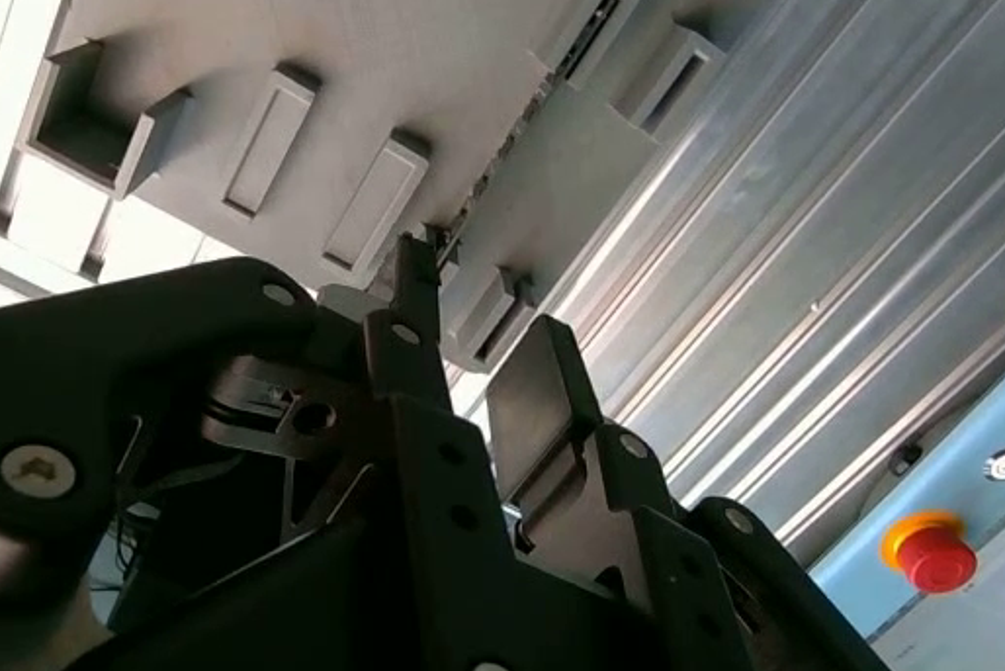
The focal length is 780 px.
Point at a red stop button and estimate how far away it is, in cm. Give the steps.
Pixel: (929, 550)
Edge pixels: (927, 511), (927, 593)
Size in the image = 593 − 511 = 82 px
Real size ≈ 3.6 cm
Distance = focal length × real size ÷ size in the image = 780 × 3.6 ÷ 82 = 34.2 cm
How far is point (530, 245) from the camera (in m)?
0.314
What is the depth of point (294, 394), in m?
0.114
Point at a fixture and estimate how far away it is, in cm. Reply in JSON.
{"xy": [270, 141], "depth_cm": 28.4}
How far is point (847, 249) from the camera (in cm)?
31.9
